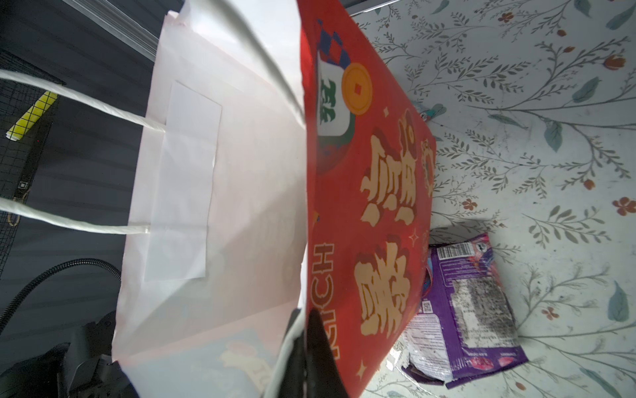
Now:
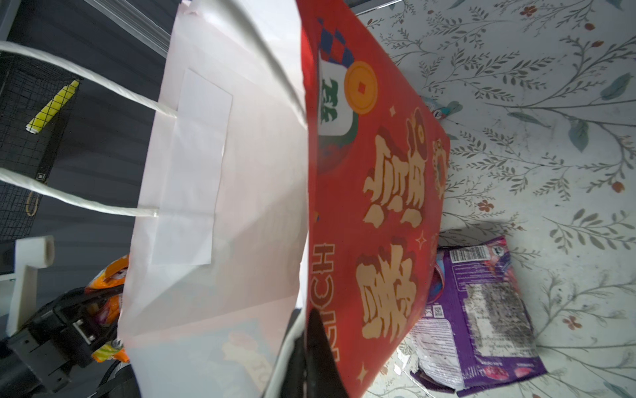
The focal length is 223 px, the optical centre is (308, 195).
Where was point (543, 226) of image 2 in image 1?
[522, 222]
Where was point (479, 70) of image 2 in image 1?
[461, 74]
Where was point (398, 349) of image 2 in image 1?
[393, 345]
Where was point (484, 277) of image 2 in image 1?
[469, 273]
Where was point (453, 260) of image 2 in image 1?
[440, 257]
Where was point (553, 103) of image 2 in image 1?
[529, 106]
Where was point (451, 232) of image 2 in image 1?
[438, 231]
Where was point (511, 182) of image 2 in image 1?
[492, 182]
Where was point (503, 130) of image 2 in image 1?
[484, 132]
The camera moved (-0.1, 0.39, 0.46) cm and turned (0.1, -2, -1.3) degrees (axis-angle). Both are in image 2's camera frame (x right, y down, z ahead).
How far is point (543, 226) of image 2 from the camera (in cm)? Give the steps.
In image 1: (522, 222)
Lens distortion: small
Corrected for the turn = (522, 222) rotated by (-0.1, 2, 1.3) degrees = (537, 228)
Shift in x = 537 - 543 = -6 px, too small to triangulate
Depth by eye ≈ 24.9 cm
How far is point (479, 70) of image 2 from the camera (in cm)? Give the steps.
In image 1: (461, 74)
Lens distortion: small, but non-square pixels can throw off triangulation
Depth by eye ≈ 30.9 cm
